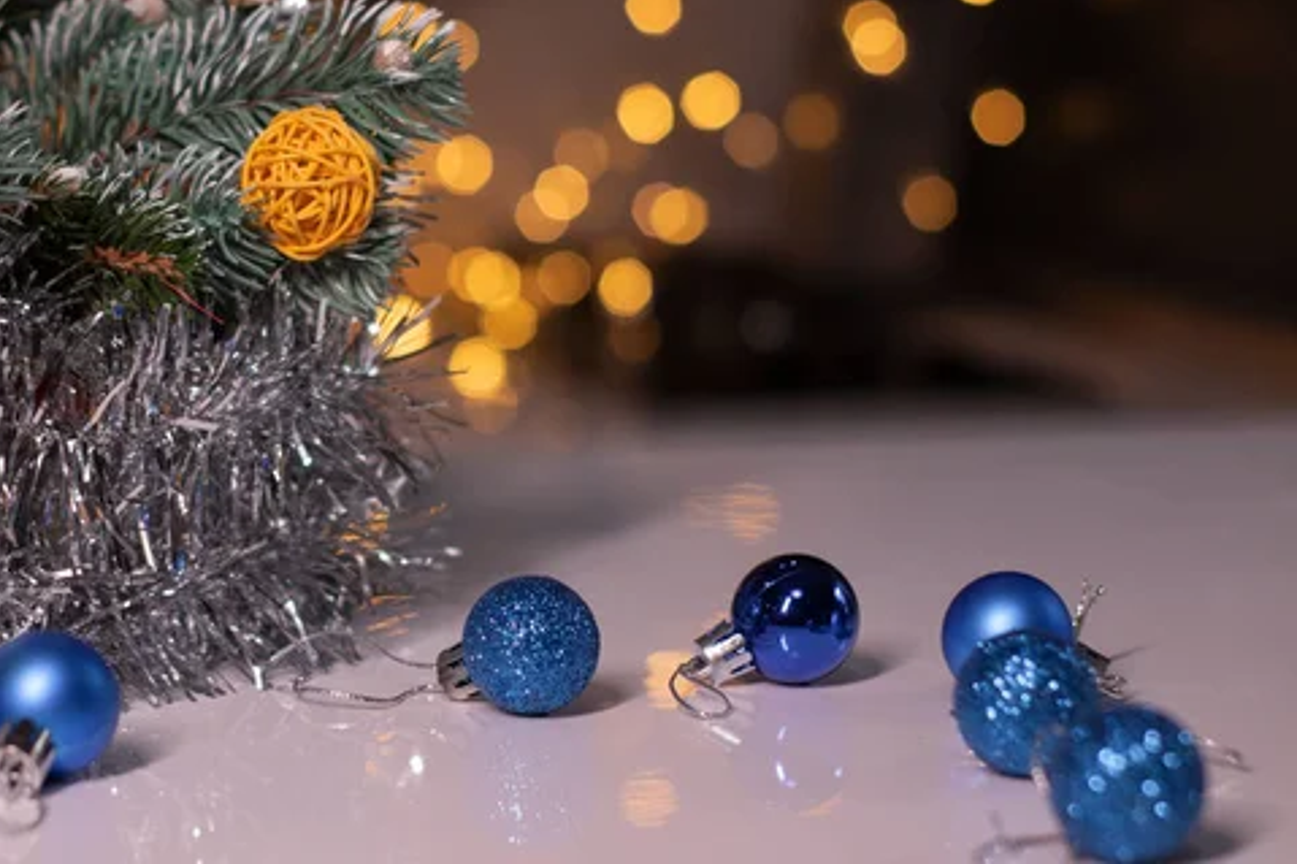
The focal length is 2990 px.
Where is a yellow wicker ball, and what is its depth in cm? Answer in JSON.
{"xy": [310, 182], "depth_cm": 68.1}
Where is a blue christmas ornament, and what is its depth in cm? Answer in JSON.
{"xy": [523, 648], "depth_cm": 66.2}
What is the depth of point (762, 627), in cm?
68.9
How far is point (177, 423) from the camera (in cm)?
67.7
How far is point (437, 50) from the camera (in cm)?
71.5
